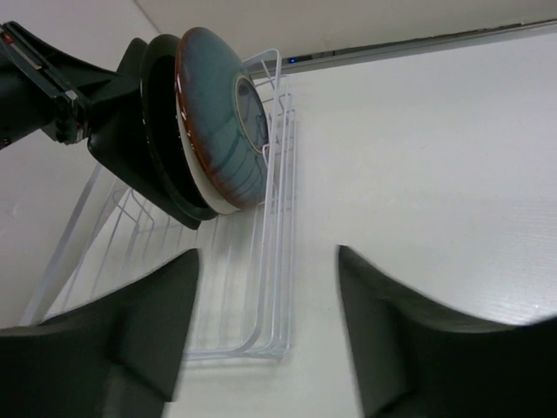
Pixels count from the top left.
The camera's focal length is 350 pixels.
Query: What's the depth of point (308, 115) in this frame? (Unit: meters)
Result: 0.542 m
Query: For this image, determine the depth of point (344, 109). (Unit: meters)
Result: 0.514 m
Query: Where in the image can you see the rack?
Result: (261, 287)
